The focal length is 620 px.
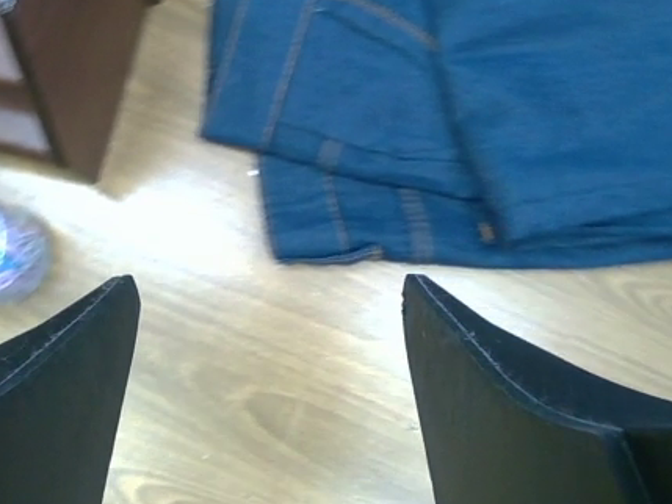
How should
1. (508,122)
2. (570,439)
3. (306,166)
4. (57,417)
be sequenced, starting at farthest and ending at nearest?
(306,166)
(508,122)
(57,417)
(570,439)

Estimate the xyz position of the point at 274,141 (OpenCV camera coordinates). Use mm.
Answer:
(-36, -64, 351)

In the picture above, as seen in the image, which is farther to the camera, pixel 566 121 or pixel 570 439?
pixel 566 121

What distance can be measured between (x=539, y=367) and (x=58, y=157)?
0.285 meters

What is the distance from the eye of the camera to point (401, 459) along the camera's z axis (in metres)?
0.346

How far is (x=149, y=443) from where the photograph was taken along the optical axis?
13.52 inches

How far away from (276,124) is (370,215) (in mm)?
75

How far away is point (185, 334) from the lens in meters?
0.351

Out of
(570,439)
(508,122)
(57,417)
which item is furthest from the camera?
(508,122)

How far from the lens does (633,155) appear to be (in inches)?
13.07

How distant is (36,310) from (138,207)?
0.084m

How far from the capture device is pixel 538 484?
2.83 inches

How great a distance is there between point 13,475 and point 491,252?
297 mm

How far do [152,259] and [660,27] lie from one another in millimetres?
319

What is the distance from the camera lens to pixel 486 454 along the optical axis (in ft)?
0.296

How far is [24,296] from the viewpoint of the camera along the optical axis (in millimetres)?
347

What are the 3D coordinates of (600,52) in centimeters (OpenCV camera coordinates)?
(14.9, -11.3, 34.9)

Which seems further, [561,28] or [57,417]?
[561,28]

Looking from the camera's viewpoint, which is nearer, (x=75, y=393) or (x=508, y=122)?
(x=75, y=393)

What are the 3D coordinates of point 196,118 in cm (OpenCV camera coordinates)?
(-8.5, -8.2, 36.6)

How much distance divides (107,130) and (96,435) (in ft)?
0.907

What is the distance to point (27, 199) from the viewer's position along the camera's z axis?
14.09 inches

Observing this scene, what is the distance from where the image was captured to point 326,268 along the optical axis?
1.173ft
